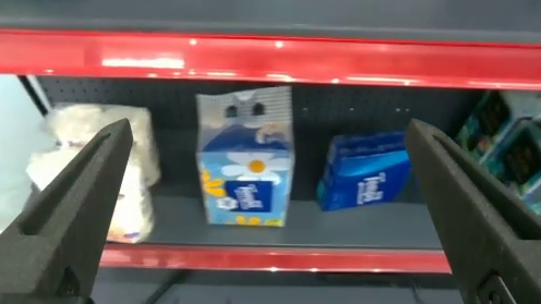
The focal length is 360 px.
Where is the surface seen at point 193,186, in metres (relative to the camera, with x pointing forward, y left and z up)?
(0.693, 0.149, -0.068)

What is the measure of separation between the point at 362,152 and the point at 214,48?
34.1 cm

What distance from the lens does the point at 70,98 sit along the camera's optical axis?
724mm

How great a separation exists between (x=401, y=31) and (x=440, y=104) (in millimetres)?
493

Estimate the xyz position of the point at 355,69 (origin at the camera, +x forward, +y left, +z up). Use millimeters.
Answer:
(328, -75, 74)

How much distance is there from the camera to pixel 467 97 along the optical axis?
29.60 inches

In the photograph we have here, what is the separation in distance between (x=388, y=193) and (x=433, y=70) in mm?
384

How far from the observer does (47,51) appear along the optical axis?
1.012ft

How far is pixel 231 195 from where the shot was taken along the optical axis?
0.572m

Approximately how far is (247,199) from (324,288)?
517 mm

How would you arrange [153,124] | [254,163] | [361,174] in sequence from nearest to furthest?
[254,163] → [361,174] → [153,124]

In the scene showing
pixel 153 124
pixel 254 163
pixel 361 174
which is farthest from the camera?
pixel 153 124

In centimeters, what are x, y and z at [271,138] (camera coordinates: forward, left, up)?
(51.7, -0.1, 1.8)

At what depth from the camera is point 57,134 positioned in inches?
22.30

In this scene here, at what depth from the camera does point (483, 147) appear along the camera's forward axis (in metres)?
0.683

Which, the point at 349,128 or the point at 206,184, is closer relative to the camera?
the point at 206,184

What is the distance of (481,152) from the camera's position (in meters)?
0.692

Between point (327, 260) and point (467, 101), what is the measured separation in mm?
431

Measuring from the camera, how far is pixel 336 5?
349 millimetres

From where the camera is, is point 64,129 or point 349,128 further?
point 349,128

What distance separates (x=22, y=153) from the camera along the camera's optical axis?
125.8cm

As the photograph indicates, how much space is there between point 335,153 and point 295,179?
6.12 inches

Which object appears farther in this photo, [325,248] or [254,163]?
[325,248]
